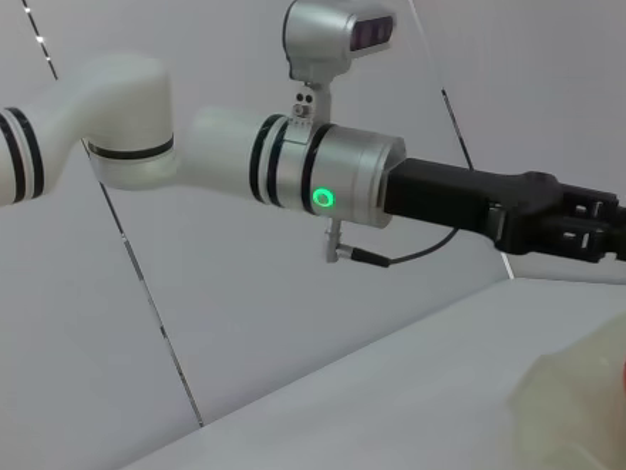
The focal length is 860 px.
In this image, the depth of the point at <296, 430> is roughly 0.793 meters.
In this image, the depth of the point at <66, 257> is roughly 0.878 meters.
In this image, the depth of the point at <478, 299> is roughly 0.997 meters.
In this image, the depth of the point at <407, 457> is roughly 0.647 meters.
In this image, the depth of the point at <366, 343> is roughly 0.985 meters.
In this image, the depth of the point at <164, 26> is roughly 0.903 meters.
